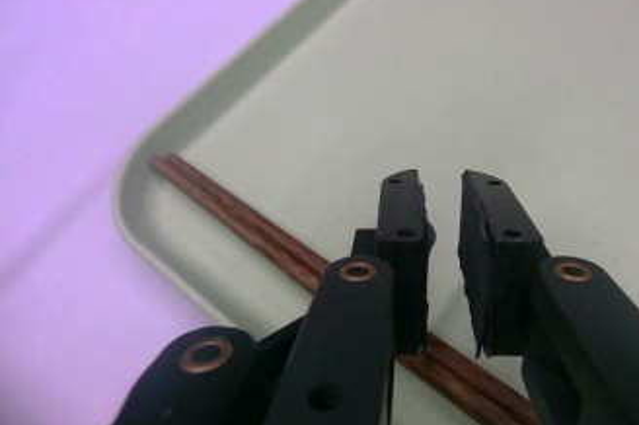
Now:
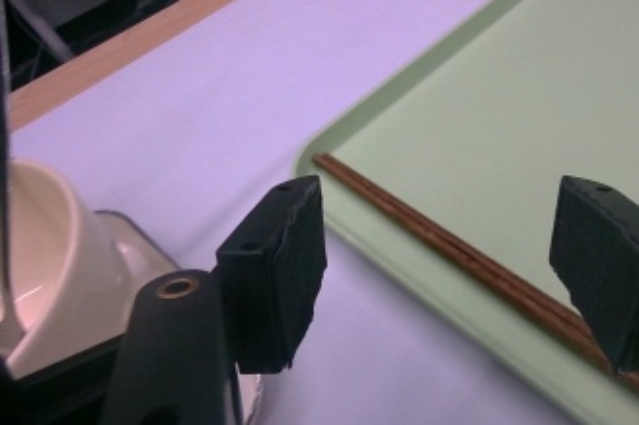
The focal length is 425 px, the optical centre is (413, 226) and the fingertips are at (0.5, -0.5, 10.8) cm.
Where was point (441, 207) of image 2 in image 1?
[335, 227]
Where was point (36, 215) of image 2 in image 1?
out of view
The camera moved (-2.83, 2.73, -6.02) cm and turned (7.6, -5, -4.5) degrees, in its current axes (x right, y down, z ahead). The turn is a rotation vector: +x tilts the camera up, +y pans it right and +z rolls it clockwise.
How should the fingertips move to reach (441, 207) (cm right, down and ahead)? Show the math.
In image 1: (335, 227)
Lens distortion: small
With the camera's turn undone = (335, 227) rotated by (-7.6, 5, 4.5) degrees = (370, 279)
Parallax in y = 279 - 207 = 72 px
Pixels from centre = 279 - 226 = 53 px
Depth = (focal length * move down - pixels from centre * move ahead) / parallax = (425 * 2.73 - 53 * (-6.02)) / 72 = (1160.25 - (-319.06)) / 72 = 1479.31 / 72 = 20.5 cm
Right of the camera = (x - centre x) * depth / focal length = (441 - 413) * 20.5 / 425 = 1.4 cm
Down from the camera = (y - centre y) * depth / focal length = (207 - 226) * 20.5 / 425 = -0.9 cm
From the fingertips = (right, down, depth) - fingertips = (1.4, -0.9, 20.5) - (0.5, -0.5, 10.8) = (0.9, -0.4, 9.7) cm
Would the fingertips close on that exact spot? no
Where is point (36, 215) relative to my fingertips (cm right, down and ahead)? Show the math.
In image 1: out of view, so can't triangulate
Depth ~ 17.3 cm
Right of the camera ~ -15.6 cm
Down from the camera ~ -0.5 cm
From the fingertips = (right, down, depth) - fingertips = (-15.6, -0.5, 17.3) - (0.5, -0.5, 10.8) = (-16.1, 0.0, 6.5) cm
Would the fingertips close on that exact spot? no
